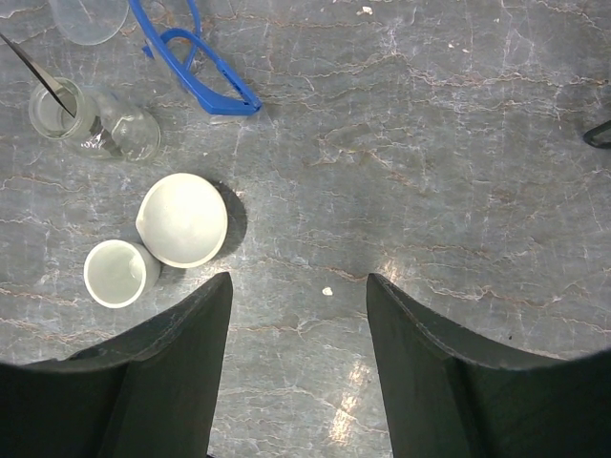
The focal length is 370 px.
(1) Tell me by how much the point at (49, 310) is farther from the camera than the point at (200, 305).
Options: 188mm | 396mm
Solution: 188mm
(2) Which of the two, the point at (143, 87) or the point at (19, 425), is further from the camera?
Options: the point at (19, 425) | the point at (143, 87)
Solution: the point at (143, 87)
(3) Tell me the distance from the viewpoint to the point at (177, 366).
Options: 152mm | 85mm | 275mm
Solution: 85mm
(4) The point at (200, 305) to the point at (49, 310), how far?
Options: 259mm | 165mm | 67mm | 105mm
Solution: 259mm
